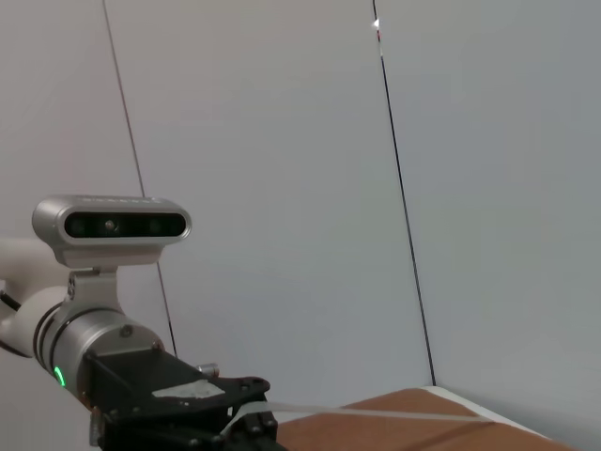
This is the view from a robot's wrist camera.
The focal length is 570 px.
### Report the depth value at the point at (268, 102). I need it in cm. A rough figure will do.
About 86 centimeters.

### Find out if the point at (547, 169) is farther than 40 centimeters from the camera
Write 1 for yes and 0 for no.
1

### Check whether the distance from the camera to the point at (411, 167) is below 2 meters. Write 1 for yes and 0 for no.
1

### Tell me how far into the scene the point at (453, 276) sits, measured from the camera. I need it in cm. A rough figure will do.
The point at (453, 276) sits about 88 centimeters away.

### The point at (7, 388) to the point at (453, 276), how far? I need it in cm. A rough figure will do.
~64 centimeters

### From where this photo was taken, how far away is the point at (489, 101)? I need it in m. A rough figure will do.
Around 0.76 meters.

